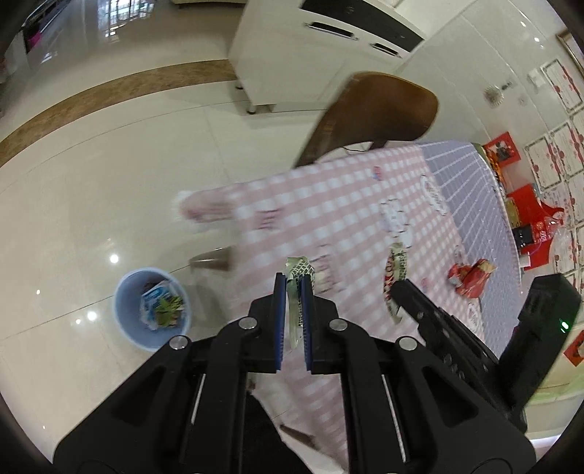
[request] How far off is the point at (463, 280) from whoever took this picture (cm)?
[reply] Roughly 33.2cm.
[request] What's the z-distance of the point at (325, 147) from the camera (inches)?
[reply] Roughly 12.5in.
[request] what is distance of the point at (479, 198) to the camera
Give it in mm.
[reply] Roughly 546mm.
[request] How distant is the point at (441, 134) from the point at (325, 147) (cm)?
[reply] Roughly 126.3cm.
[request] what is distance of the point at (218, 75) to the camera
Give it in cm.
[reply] Roughly 115.9cm.
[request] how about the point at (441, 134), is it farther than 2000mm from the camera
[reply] No.
